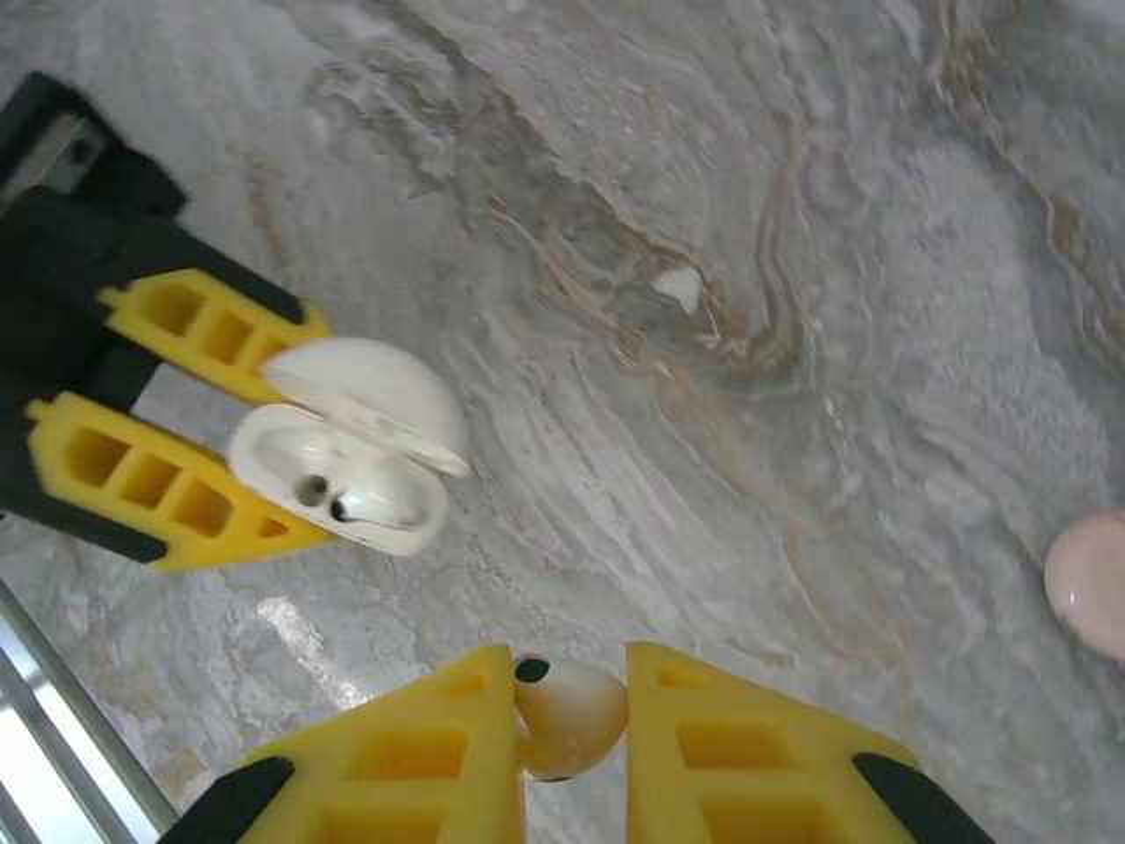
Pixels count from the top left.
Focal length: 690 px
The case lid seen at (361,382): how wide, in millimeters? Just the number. 21
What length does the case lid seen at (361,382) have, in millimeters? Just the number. 40
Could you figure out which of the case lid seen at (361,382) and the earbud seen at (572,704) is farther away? case lid
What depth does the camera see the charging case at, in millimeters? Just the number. 148
